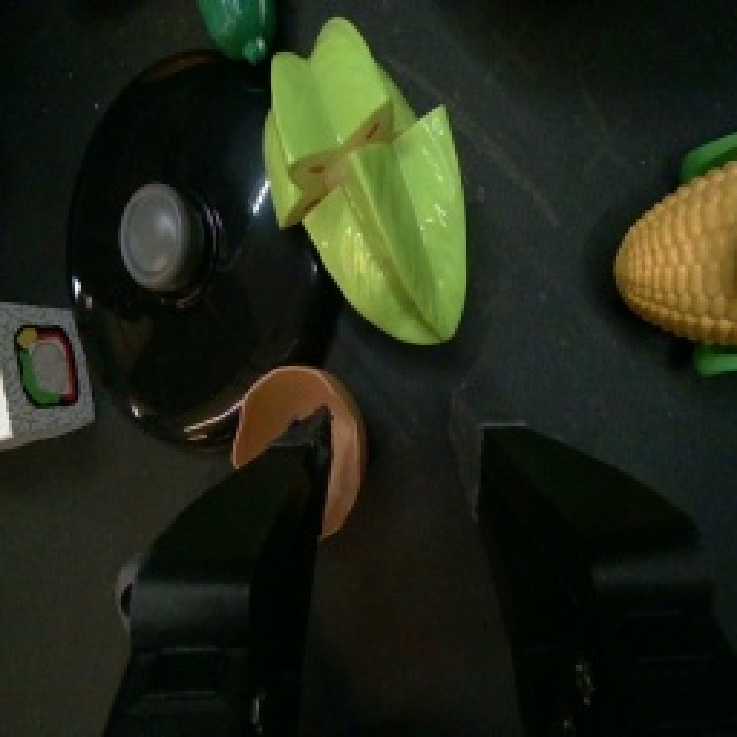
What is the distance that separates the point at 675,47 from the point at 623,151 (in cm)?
2.9

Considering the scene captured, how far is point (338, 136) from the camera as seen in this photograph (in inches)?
4.85

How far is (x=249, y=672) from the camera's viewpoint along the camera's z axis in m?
0.068

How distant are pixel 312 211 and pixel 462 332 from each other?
0.061 metres

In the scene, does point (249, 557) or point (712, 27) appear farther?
point (712, 27)

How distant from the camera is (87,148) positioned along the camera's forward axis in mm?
181

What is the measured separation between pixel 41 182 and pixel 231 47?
113 mm

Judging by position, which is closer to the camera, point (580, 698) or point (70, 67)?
point (580, 698)

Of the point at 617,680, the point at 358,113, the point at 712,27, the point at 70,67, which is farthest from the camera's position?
the point at 70,67

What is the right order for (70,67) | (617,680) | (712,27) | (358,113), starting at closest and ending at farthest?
(617,680) → (358,113) → (712,27) → (70,67)

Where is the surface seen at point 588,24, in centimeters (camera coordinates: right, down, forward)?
(7.5, -8.8, 15.3)

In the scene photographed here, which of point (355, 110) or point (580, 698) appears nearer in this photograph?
point (580, 698)

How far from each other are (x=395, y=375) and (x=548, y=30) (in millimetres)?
105

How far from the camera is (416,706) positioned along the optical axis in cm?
16.1

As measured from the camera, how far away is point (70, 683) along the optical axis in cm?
19.5

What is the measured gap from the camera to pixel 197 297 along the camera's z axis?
0.543 ft

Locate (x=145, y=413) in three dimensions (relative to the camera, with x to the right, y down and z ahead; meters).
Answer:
(-0.088, 0.014, 0.176)

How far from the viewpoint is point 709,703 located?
0.204 feet

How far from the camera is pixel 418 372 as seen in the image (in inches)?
6.44

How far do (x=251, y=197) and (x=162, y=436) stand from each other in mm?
78

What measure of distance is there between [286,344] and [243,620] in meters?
0.100

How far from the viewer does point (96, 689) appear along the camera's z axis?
19.2cm

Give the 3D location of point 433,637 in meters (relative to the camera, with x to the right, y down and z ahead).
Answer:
(0.022, 0.073, 0.160)
